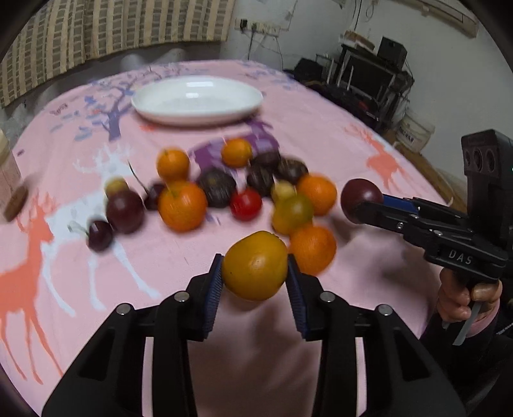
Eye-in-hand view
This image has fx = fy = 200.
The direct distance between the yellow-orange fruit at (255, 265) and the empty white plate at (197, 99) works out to 0.380 m.
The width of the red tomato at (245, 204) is 0.030 m.
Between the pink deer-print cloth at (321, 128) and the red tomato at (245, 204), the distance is 0.281 m.
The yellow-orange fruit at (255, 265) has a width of 0.035 m.
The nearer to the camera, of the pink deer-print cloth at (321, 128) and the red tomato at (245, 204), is the red tomato.
